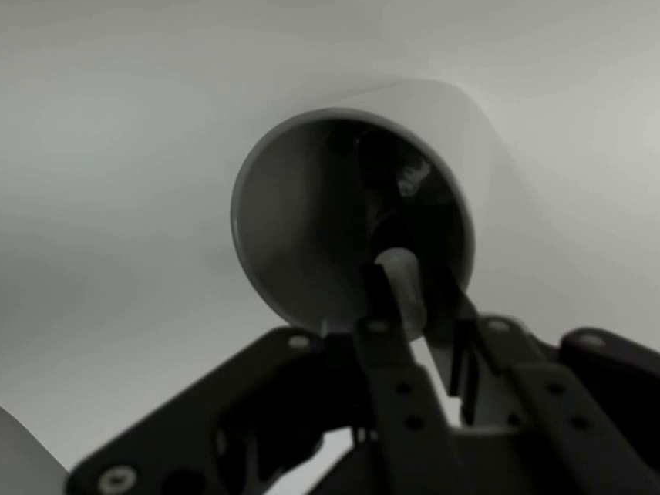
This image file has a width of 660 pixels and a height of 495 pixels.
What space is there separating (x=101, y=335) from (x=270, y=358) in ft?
1.285

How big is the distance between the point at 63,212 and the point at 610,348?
0.397 metres

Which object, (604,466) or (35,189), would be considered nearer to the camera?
(604,466)

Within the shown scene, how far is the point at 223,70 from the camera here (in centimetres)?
32.5

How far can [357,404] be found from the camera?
0.378 feet

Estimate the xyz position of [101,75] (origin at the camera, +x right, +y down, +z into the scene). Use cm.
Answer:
(-14.7, -11.1, 35.6)

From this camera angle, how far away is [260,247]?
202mm

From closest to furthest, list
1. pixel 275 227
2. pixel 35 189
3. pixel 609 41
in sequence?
pixel 275 227 < pixel 609 41 < pixel 35 189

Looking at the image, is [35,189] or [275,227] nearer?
[275,227]

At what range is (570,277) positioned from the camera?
0.306 metres

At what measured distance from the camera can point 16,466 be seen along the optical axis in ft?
2.597

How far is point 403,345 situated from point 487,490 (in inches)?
1.60

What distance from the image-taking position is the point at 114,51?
345 mm

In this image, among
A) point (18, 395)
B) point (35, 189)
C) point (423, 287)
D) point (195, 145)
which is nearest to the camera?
point (423, 287)

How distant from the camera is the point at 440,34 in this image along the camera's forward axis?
0.909 feet

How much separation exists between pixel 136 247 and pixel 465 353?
32.3cm

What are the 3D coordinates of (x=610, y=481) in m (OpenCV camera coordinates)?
(0.037, 0.031, 0.076)

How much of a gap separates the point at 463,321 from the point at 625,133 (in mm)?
183

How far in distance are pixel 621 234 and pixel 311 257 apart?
0.547 ft

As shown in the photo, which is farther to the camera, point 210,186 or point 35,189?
point 35,189

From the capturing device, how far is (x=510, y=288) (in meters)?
0.320

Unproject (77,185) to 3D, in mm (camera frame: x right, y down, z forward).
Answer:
(-183, -45, 401)

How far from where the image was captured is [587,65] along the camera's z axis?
0.858ft
